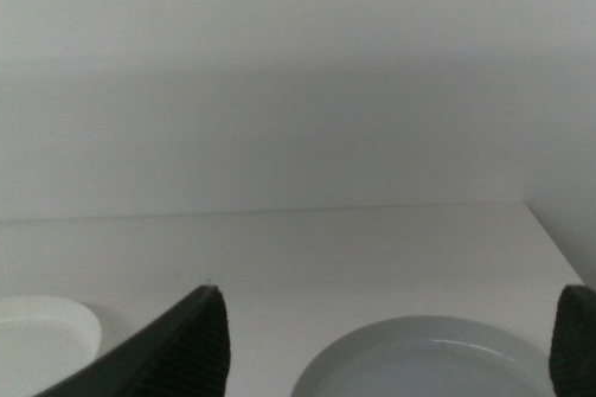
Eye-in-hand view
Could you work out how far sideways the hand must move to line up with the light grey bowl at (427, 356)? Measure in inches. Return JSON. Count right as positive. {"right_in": 1.7}
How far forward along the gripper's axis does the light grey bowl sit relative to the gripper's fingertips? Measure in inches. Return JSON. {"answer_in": 9.1}
